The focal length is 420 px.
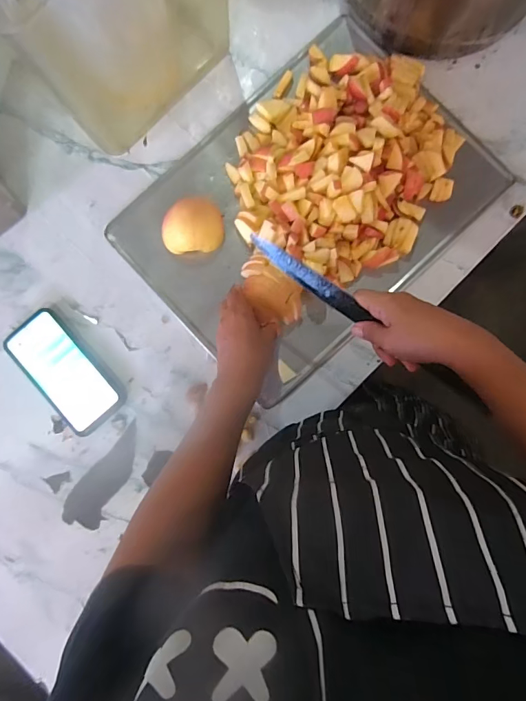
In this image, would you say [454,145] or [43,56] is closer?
[43,56]

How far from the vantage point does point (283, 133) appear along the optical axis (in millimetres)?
564

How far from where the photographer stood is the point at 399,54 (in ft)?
1.827

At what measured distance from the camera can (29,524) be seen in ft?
1.815

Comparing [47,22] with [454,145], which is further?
[454,145]

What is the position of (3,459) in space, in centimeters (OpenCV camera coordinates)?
(-34.8, 14.7, 56.7)

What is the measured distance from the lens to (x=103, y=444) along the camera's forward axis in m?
0.565

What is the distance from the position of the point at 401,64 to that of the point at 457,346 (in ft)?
1.332

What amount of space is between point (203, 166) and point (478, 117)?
38.3cm

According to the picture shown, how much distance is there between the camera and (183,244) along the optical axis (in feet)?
1.835

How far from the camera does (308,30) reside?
586mm

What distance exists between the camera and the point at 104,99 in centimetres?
54.9

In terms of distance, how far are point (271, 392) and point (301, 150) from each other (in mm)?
309

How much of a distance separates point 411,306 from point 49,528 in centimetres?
52.2

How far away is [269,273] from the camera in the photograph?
1.704ft

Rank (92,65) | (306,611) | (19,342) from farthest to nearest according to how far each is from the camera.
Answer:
1. (19,342)
2. (92,65)
3. (306,611)

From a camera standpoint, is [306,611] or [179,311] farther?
[179,311]

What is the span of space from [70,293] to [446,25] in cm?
59.8

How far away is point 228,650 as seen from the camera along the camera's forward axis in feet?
0.633

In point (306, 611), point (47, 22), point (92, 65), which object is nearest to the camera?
point (306, 611)

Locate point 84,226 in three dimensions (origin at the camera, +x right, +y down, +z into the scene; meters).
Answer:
(-0.249, -0.172, 0.588)

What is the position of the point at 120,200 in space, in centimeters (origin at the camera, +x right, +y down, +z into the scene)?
(-19.7, -20.8, 58.5)

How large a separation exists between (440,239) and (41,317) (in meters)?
0.545
